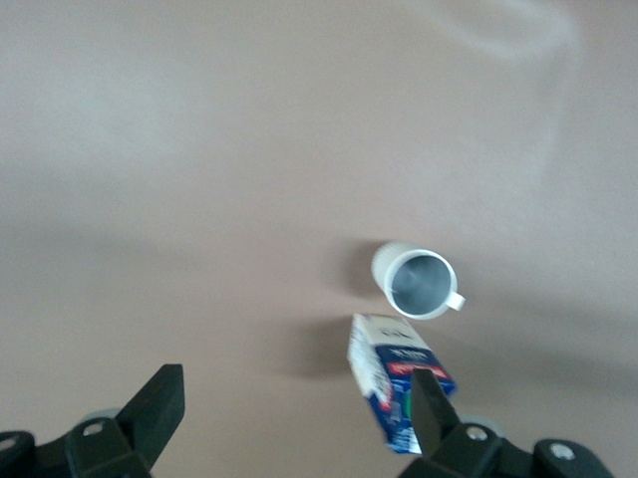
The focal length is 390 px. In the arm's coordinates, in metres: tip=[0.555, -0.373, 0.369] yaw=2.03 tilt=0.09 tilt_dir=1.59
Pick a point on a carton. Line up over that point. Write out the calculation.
Carton: pixel (386, 349)
Where the gripper would land: (293, 254)
Offset right in the picture ≈ 0.101 m
Offset up in the picture ≈ -0.093 m
Picture right, in the arm's axes = (cos(yaw), sin(yaw)) = (cos(2.03), sin(2.03)) = (-0.443, 0.896)
Picture up, in the arm's axes = (-sin(yaw), cos(yaw)) = (-0.896, -0.443)
Move = offset right × picture right + offset up × picture up = 0.101 × (-0.443, 0.896) + (-0.093) × (-0.896, -0.443) = (0.039, 0.132) m
Target = tip + move = (0.555, -0.373) + (0.039, 0.132) = (0.594, -0.241) m
Length of the move = √(0.039² + 0.132²) = 0.138 m
Already lined up (within 0.02 m)? 0.138 ≥ 0.02, so no
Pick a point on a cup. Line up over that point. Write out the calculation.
Cup: pixel (415, 278)
Where the gripper would land: (293, 254)
Offset right in the picture ≈ 0.171 m
Offset up in the picture ≈ -0.039 m
Picture right, in the arm's axes = (cos(yaw), sin(yaw)) = (cos(2.03), sin(2.03)) = (-0.443, 0.896)
Picture up, in the arm's axes = (-sin(yaw), cos(yaw)) = (-0.896, -0.443)
Move = offset right × picture right + offset up × picture up = 0.171 × (-0.443, 0.896) + (-0.039) × (-0.896, -0.443) = (-0.041, 0.170) m
Target = tip + move = (0.555, -0.373) + (-0.041, 0.170) = (0.514, -0.203) m
Length of the move = √((-0.041)² + 0.170²) = 0.175 m
Already lined up (within 0.02 m)? 0.175 ≥ 0.02, so no
